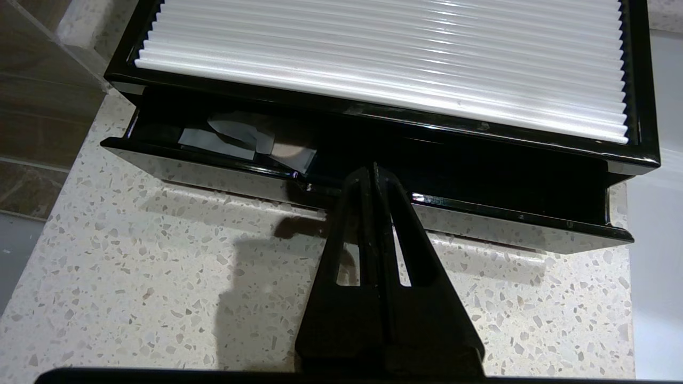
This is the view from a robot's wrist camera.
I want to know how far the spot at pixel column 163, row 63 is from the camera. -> 14 centimeters
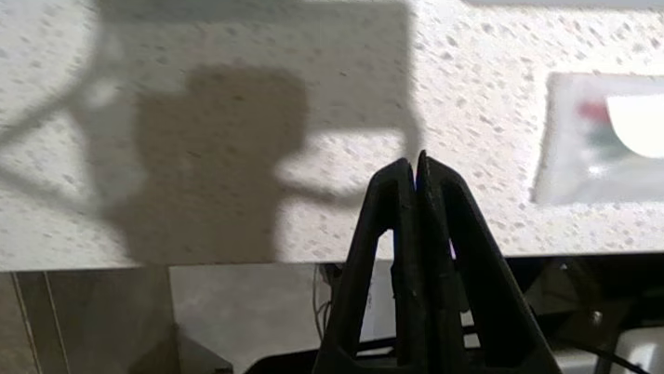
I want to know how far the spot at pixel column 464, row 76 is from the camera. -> 27 centimeters
